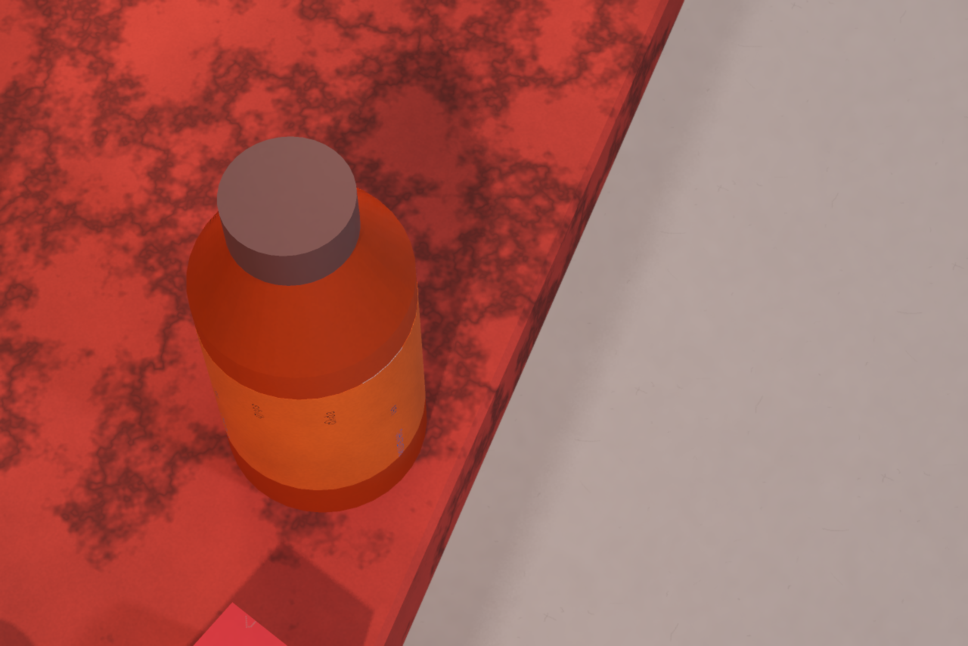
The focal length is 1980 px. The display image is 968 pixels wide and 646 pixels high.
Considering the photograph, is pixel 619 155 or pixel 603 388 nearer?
pixel 603 388

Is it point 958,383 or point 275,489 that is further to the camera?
point 958,383

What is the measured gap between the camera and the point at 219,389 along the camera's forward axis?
1.551 ft

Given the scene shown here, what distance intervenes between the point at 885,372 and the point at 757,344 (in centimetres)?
9.5

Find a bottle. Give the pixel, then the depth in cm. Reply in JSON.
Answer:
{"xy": [310, 327], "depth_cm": 43.7}

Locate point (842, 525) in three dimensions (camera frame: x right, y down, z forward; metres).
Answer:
(0.253, 0.143, 1.395)

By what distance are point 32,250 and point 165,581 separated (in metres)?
0.107

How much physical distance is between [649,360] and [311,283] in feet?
3.406

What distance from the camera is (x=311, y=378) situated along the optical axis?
0.444 metres

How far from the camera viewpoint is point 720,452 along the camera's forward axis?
4.664ft

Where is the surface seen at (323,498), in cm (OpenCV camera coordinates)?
(-4.1, 4.5, 50.5)

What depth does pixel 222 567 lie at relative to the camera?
1.661 feet

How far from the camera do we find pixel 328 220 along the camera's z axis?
0.422 meters

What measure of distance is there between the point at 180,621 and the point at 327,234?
0.131 meters

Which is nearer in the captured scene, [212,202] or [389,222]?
[389,222]

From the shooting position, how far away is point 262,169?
42.8 cm

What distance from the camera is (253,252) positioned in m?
0.419

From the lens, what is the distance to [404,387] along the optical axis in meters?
0.476
